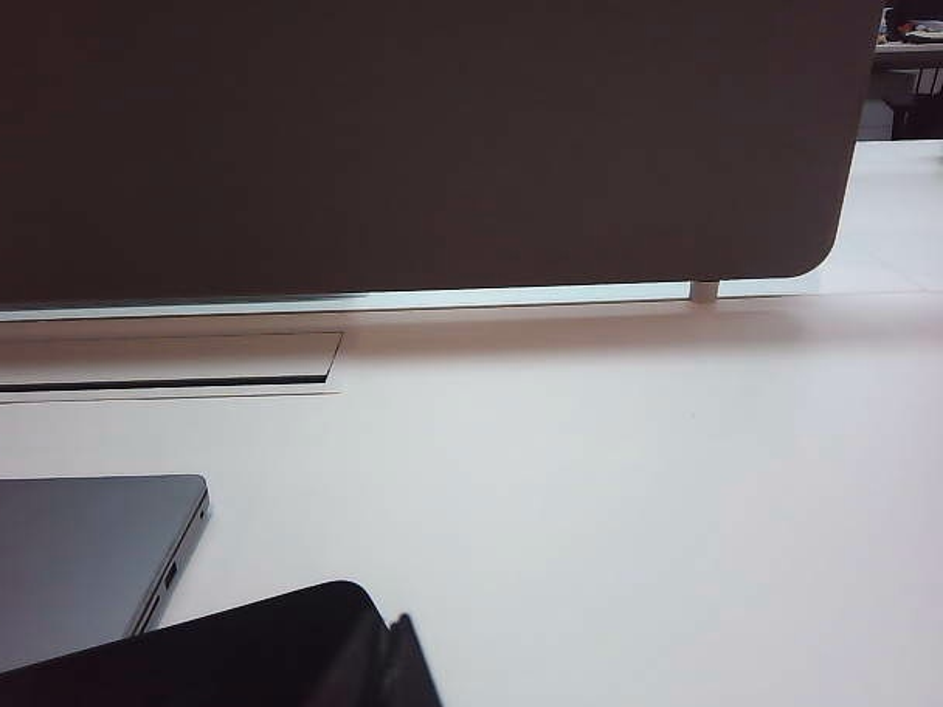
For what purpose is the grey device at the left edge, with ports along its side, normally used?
Portable computing tasks

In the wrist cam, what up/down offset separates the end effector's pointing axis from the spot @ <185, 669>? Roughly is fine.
The vertical component of the spot @ <185, 669>'s offset from the gripper axis, in the wrist image, is 0.17 metres down.

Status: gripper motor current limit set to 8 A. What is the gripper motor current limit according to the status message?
The gripper motor current limit is set to 8 A.

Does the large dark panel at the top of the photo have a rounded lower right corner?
Yes, the lower right corner of the dark panel is rounded.

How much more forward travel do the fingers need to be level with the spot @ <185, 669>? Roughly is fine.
The approach-axis offset between the TCP and the spot @ <185, 669> is 0.11 metres.

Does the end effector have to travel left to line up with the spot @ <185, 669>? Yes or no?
yes

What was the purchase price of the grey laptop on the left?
The price of the grey laptop cannot be determined from the photo.

